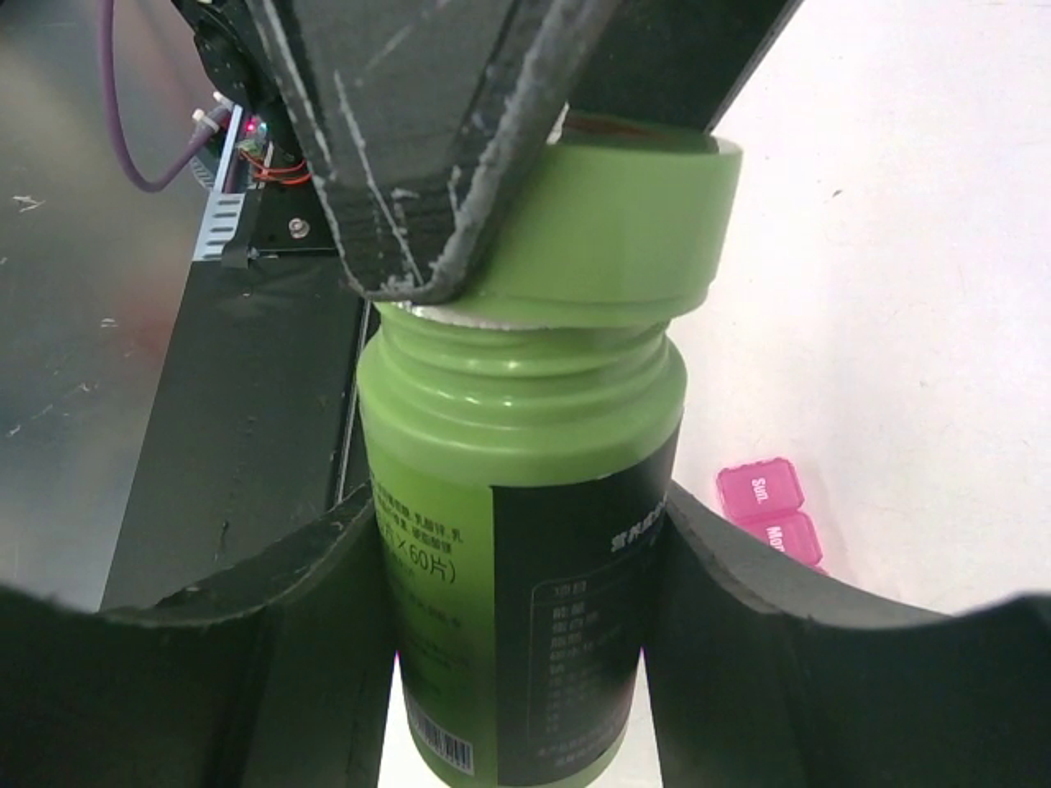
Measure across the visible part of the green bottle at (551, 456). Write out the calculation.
Physical size ≈ 4.7 cm
Edge pixels: (364, 419), (668, 479)
Size in pixels = √((668 - 364)² + (479 - 419)²) = 310 px
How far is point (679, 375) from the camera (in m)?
0.094
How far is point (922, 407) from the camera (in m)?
0.356
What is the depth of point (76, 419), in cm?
41.4
